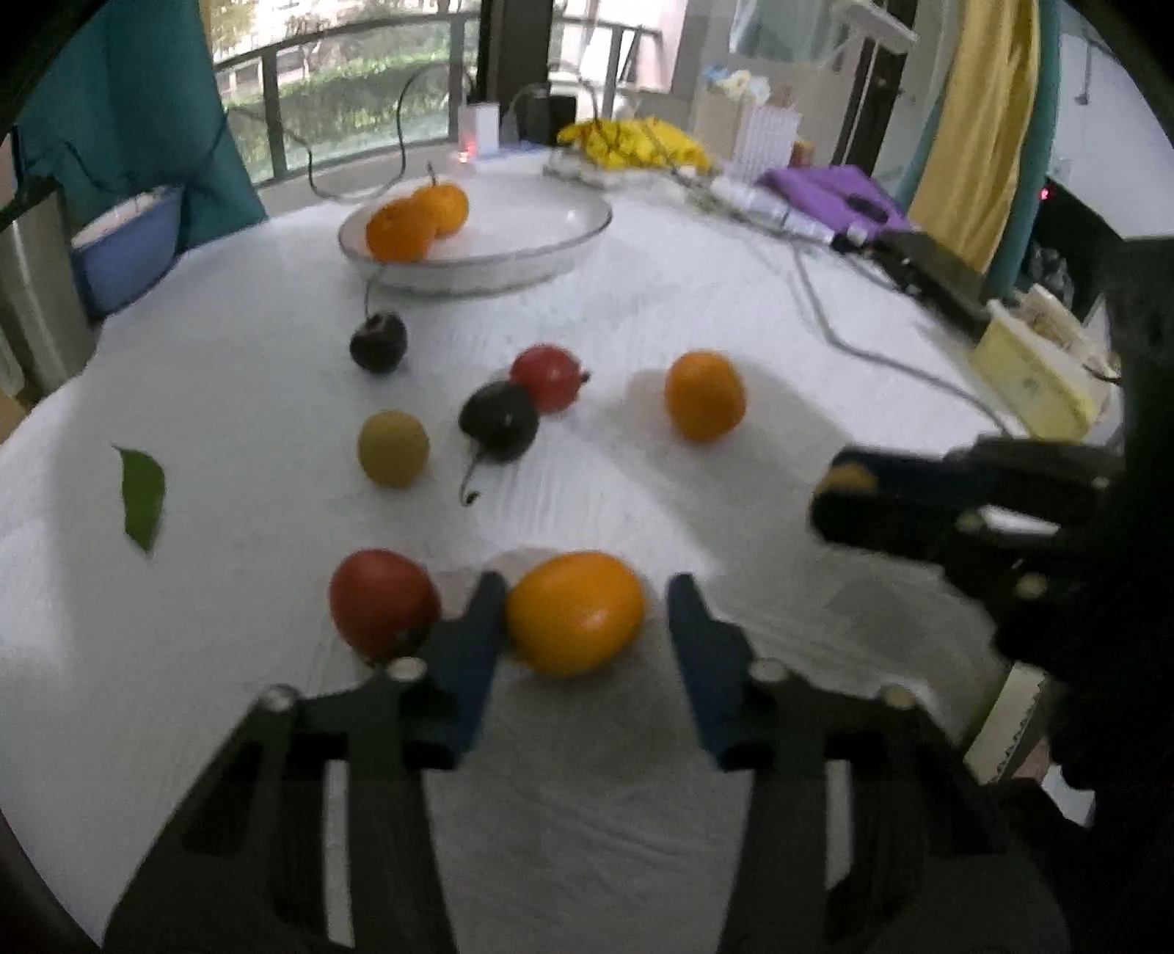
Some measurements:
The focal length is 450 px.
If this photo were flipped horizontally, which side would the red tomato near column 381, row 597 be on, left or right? right
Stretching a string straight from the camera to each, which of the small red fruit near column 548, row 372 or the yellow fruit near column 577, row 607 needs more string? the small red fruit
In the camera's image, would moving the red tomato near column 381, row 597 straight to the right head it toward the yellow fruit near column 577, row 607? yes
